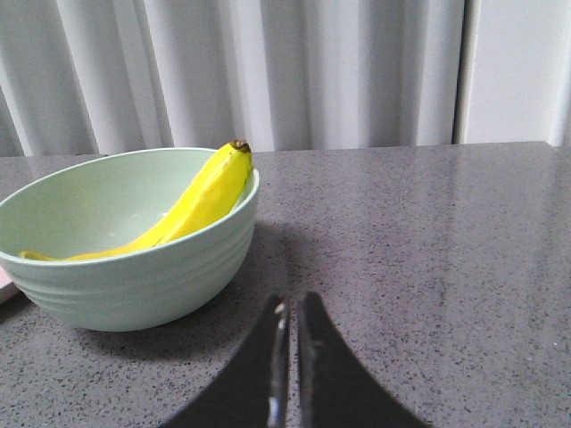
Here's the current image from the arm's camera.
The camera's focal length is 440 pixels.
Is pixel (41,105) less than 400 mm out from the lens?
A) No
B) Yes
A
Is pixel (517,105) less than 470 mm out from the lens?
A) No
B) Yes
A
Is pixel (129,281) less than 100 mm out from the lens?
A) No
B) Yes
A
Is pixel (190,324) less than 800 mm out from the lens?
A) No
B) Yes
B
